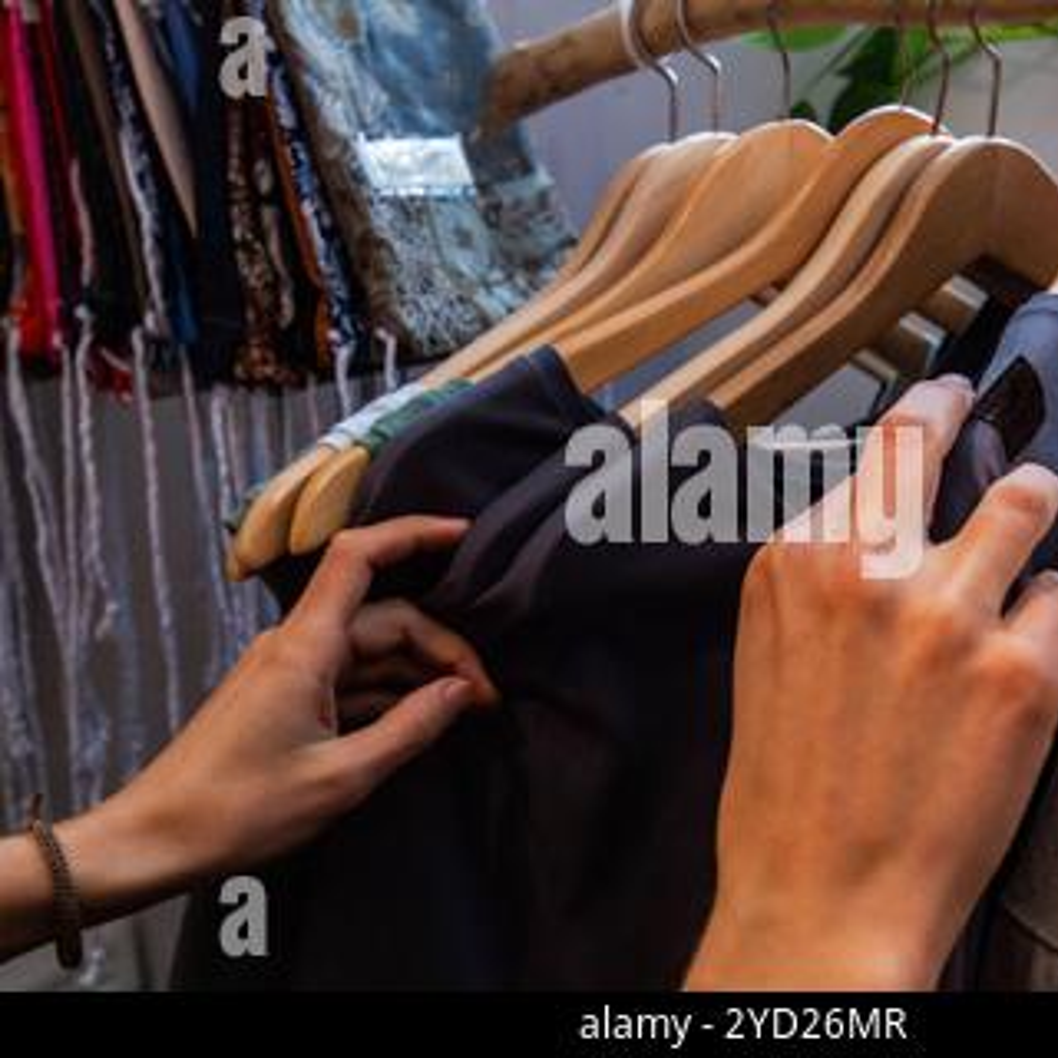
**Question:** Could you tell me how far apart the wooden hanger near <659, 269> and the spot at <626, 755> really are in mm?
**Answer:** roughly 220 millimetres

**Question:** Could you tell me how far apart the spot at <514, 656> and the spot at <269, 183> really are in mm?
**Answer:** roughly 438 millimetres

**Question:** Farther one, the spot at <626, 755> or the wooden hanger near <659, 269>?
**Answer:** The wooden hanger near <659, 269> is farther.

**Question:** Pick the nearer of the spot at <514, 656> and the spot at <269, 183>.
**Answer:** The spot at <514, 656> is closer to the camera.

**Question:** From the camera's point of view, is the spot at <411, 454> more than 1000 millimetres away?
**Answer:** Nope.

